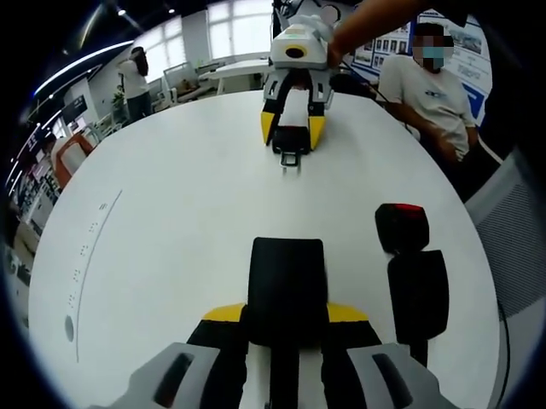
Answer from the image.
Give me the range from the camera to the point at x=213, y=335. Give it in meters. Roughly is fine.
From the viewpoint of this photo, the point at x=213, y=335 is 0.07 m away.
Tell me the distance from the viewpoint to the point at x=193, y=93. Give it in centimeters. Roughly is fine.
The estimated depth of the point at x=193, y=93 from the camera is 162 cm.
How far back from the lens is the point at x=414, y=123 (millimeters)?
The estimated depth of the point at x=414, y=123 from the camera is 569 mm.
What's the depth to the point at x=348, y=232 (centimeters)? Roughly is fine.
In this image, the depth of the point at x=348, y=232 is roughly 16 cm.
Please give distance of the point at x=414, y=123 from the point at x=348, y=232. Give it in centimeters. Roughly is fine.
The segment joining the point at x=414, y=123 and the point at x=348, y=232 has a length of 81 cm.
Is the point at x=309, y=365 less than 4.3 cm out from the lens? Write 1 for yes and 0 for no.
0
